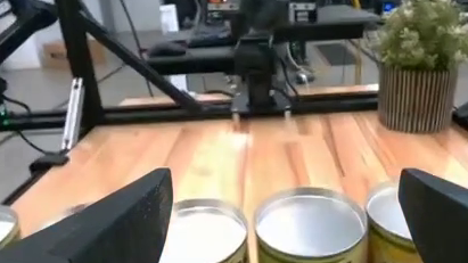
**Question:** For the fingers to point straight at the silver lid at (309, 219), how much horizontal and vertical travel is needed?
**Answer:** 2.1 centimetres to the right and 8.1 centimetres down

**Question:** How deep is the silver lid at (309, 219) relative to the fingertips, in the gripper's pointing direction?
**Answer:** About 9.3 centimetres

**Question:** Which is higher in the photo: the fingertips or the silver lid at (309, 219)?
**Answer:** The fingertips

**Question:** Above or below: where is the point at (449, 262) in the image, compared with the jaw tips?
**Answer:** Below

